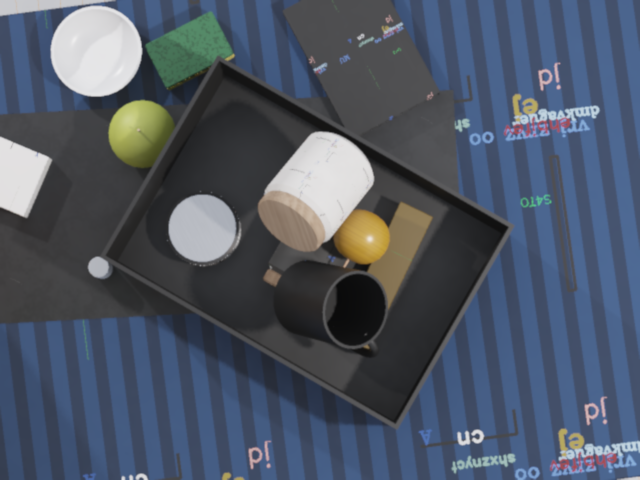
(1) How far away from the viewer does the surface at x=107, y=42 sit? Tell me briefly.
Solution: The depth is 7.7ft.
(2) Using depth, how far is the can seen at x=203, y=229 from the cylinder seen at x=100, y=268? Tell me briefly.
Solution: Around 0.4ft, point to point.
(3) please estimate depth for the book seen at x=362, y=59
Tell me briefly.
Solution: Estimated at 7.7ft.
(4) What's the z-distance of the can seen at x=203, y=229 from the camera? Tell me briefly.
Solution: 7.6ft, roughly.
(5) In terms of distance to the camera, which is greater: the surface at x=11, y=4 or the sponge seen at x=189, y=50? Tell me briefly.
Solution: That's the surface at x=11, y=4.
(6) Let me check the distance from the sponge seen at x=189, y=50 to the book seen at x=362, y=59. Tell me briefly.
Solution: It comes to 0.7ft.
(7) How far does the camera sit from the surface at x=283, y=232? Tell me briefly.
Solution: 7.2ft or so.
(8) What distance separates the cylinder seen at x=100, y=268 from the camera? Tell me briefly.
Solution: I'd say 7.6ft.
